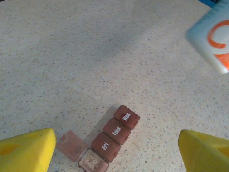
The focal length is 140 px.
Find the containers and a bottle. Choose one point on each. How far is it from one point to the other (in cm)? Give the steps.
Containers: at (115, 137), depth ≈ 21.3 cm
Bottle: at (214, 39), depth ≈ 8.7 cm
Gap in the image plane ≈ 12.4 cm
Depth gap = 21.3 − 8.7 = 12.6 cm
Distance = √(gap in the image plane² + depth gap²) = √(12.4² + 12.6²) = 17.7 cm
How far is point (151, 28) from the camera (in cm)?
38.9
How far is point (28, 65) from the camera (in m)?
0.283
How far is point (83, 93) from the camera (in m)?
0.268
